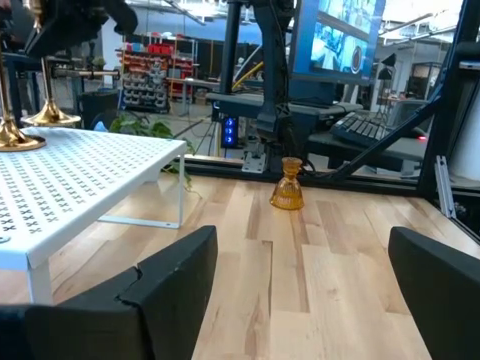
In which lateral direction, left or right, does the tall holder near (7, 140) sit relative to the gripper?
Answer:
Left, judging by the image.
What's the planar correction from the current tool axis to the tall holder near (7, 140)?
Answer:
Move the gripper 0.336 m left and 0.028 m down.
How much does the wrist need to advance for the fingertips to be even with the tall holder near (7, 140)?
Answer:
0.284 m forward.
